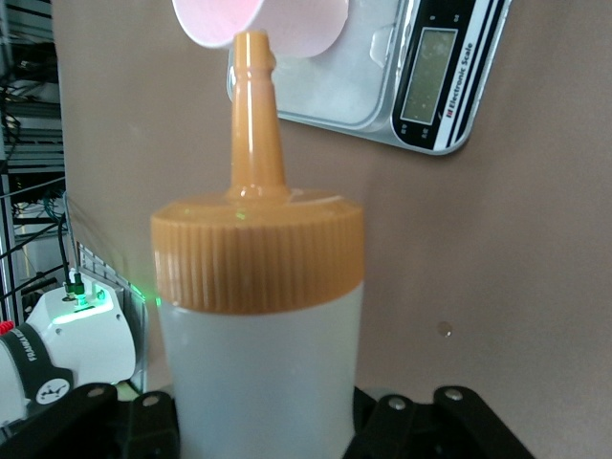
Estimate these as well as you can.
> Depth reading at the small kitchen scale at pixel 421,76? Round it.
approximately 0.23 meters
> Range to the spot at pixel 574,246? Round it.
approximately 0.21 meters
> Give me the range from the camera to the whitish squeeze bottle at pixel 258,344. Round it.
approximately 0.07 meters
